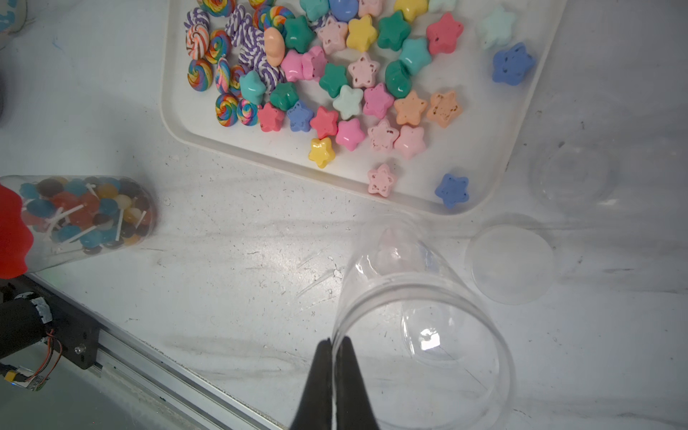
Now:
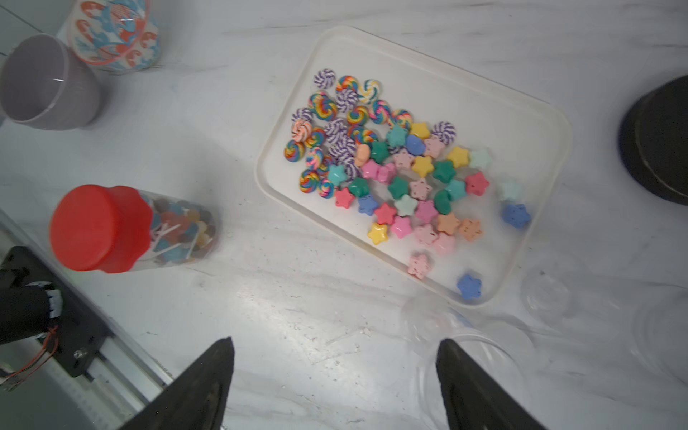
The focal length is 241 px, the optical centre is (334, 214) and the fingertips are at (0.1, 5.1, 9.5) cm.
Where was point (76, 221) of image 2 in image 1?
out of view
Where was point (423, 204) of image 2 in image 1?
[370, 92]
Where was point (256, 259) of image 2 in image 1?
[201, 222]
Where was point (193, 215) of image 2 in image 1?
[106, 191]
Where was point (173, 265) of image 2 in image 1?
[110, 249]
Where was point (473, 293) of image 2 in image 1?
[459, 198]
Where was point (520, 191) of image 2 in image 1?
[514, 23]
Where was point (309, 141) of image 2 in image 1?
[211, 54]
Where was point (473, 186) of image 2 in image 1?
[438, 39]
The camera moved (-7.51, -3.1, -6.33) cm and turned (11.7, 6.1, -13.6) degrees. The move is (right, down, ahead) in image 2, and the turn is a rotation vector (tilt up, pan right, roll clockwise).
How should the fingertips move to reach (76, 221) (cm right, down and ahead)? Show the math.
In image 1: out of view, so can't triangulate
Depth by eye: about 19.1 cm
Right of the camera = (x - centre x) * depth / focal length = (76 - 334) * 19.1 / 241 = -20.4 cm
Down from the camera = (y - centre y) * depth / focal length = (221 - 214) * 19.1 / 241 = 0.6 cm
From the fingertips = (right, down, depth) - fingertips = (-20.4, 0.6, 19.1) - (0.1, 5.1, 9.5) = (-20.5, -4.5, 9.6) cm
Between the fingers? no
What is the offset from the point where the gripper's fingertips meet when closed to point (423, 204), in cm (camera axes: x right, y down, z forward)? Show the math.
In image 1: (370, 92)
Lens distortion: small
With the camera's turn undone = (370, 92) rotated by (-11.7, -6.1, 13.6) degrees = (362, 157)
Shift in x = 362 - 423 = -61 px
Pixels from centre = 362 - 334 = 28 px
Depth = (focal length * move right - pixels from centre * move ahead) / shift = (241 * (-7.51) - 28 * (-6.33)) / (-61) = (-1809.91 - (-177.24)) / (-61) = -1632.67 / (-61) = 26.8 cm
Right of the camera = (x - centre x) * depth / focal length = (423 - 334) * 26.8 / 241 = 9.9 cm
Down from the camera = (y - centre y) * depth / focal length = (204 - 214) * 26.8 / 241 = -1.1 cm
From the fingertips = (right, down, depth) - fingertips = (9.9, -1.1, 26.8) - (0.1, 5.1, 9.5) = (9.8, -6.2, 17.3) cm
Between the fingers? no
